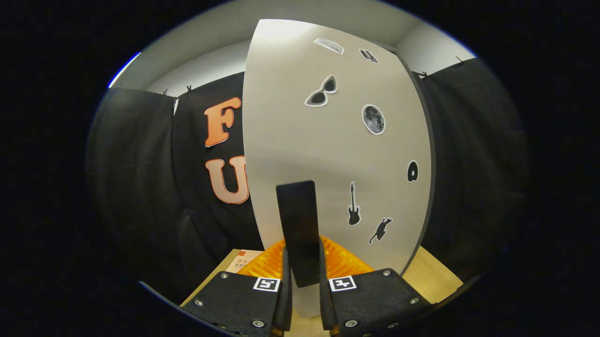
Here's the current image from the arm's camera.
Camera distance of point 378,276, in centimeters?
6.4 centimeters, roughly.
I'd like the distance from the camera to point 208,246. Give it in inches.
32.8 inches or so.
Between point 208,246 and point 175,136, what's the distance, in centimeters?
Roughly 93.7 centimeters.
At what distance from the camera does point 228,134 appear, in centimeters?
Depth: 75.1 centimeters.
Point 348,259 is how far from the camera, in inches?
Point 348,259 sits about 3.8 inches away.
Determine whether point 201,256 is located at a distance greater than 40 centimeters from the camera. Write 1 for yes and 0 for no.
1
